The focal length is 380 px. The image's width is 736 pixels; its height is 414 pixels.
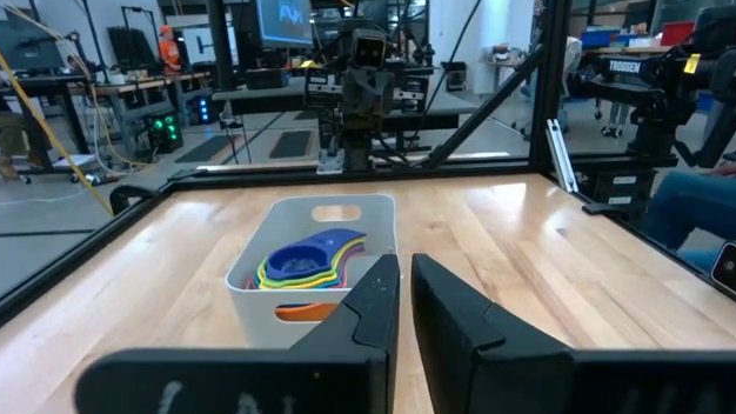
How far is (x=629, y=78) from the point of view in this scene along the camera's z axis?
809 millimetres

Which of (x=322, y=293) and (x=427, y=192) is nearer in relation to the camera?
(x=322, y=293)

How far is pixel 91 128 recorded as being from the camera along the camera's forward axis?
14.061 ft

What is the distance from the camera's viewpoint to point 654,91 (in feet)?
2.345

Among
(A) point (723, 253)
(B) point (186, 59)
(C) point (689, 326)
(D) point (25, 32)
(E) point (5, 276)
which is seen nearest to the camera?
(C) point (689, 326)

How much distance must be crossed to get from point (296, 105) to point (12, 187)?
4439mm

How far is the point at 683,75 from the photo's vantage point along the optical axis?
25.69 inches

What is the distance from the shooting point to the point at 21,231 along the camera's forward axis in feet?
9.331

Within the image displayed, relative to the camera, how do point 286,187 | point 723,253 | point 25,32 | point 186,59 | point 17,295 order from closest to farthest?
point 723,253, point 17,295, point 286,187, point 25,32, point 186,59

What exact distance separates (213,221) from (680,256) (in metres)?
0.632

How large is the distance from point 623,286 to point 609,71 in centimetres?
69.8

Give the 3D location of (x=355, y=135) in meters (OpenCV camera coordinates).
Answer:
(-0.024, -0.135, 0.729)

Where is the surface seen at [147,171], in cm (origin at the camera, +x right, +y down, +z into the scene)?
(-233.9, -38.1, 402.1)

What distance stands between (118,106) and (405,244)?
4.915 m

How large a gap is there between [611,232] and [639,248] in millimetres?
47

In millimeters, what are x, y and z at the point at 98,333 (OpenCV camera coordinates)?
(-258, 121, 359)

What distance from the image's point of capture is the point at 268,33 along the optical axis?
1048 millimetres

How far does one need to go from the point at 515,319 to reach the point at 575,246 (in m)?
0.467

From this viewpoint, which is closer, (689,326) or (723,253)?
(689,326)

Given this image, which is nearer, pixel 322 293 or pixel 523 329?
pixel 523 329

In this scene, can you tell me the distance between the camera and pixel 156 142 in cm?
472.7

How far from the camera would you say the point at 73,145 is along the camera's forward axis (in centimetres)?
431.3

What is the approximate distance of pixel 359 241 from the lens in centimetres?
38.7
